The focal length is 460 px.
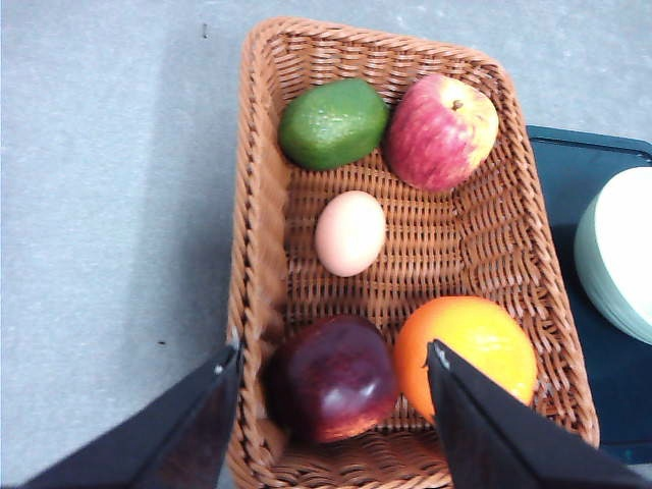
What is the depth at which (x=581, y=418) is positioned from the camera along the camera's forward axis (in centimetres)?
25.4

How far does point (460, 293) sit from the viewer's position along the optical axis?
327 mm

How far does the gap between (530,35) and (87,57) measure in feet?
1.35

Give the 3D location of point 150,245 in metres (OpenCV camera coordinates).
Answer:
(-0.122, 0.001, 0.300)

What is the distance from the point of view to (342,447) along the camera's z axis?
0.819ft

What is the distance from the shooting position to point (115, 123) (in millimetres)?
328

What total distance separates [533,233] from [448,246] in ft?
0.20

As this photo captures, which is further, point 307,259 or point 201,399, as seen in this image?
point 307,259

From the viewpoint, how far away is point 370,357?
0.23 meters

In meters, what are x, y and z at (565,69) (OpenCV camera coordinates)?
(0.228, -0.175, 0.467)

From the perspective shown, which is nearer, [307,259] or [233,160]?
[307,259]

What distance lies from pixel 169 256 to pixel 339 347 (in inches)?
5.40

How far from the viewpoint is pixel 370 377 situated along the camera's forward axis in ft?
0.74

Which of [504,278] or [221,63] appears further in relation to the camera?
[221,63]

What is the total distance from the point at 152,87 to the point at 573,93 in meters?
0.39

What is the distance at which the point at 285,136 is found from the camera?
0.988 feet

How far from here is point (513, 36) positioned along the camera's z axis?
1.542 feet

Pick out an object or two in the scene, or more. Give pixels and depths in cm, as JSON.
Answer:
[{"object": "brown woven wicker basket", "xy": [256, 256], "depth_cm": 24.4}, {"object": "pale egg", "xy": [348, 232], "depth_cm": 28.2}]
